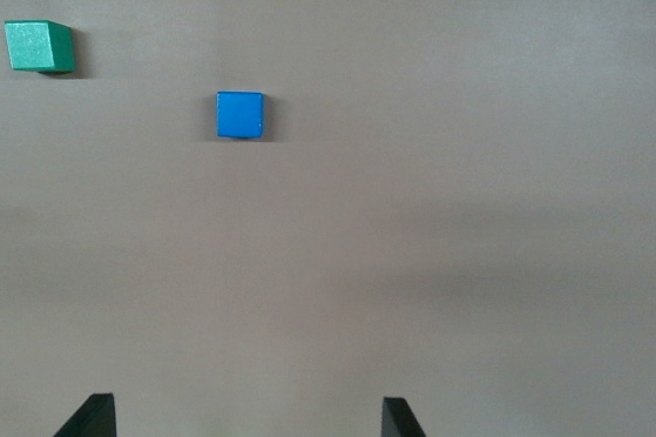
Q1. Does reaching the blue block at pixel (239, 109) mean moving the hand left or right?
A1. Left

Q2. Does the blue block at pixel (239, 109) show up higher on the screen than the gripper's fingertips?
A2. Yes

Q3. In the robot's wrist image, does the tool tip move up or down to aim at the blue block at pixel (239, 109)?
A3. Up

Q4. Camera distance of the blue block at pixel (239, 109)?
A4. 20 inches

